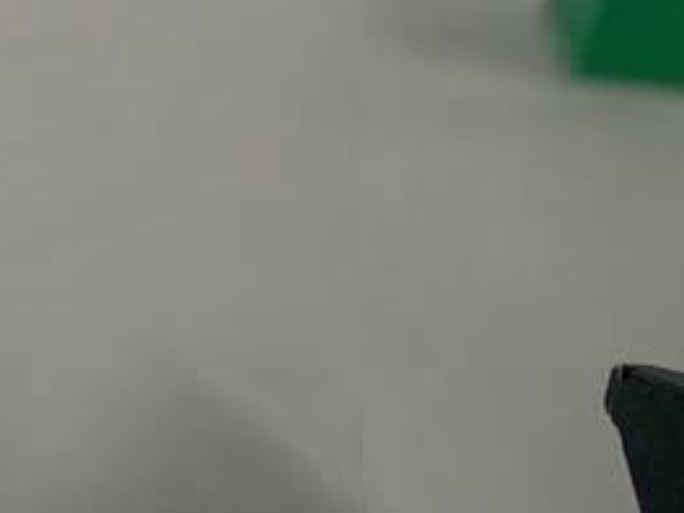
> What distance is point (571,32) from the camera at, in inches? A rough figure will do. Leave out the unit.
9
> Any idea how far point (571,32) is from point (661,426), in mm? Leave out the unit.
142
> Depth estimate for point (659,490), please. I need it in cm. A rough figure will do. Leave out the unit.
10
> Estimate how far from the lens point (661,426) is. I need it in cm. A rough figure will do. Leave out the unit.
10
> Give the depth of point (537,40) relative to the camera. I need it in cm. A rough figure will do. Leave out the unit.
22
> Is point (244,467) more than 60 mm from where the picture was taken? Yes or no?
Yes.
